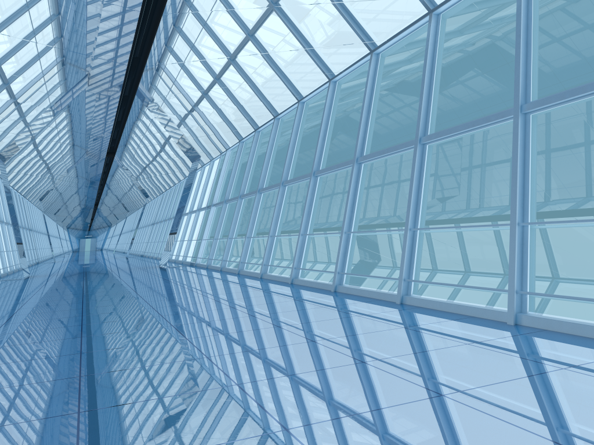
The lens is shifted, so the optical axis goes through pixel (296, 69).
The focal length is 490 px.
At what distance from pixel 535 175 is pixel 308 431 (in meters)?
50.9

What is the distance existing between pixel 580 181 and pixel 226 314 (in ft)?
168

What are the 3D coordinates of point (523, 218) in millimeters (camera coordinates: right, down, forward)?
(2447, 1613, 5306)

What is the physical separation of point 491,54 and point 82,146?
45090 mm

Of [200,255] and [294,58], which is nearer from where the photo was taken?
[294,58]

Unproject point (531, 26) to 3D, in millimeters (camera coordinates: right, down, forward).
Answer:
(2981, -550, 6240)

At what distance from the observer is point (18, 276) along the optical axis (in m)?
17.0

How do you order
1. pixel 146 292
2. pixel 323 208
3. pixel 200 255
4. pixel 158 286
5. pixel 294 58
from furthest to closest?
pixel 323 208, pixel 200 255, pixel 158 286, pixel 146 292, pixel 294 58

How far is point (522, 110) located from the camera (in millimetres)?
5774

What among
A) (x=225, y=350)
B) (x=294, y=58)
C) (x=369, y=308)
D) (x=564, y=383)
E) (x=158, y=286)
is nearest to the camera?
(x=564, y=383)

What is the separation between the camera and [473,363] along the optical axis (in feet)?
11.8

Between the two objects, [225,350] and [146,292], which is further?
[146,292]

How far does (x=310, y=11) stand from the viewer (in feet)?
23.1

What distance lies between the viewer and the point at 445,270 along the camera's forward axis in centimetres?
3945

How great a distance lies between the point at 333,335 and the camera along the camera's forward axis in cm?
483

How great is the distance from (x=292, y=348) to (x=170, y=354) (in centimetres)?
111

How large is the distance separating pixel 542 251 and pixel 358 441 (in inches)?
1966

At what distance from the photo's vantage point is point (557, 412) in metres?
2.60

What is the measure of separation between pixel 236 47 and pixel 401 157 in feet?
115

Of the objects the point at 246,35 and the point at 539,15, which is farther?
the point at 539,15

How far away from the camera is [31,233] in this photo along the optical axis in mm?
34058

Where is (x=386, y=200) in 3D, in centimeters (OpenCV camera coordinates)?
(684, 998, 3750)

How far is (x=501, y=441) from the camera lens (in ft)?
7.51
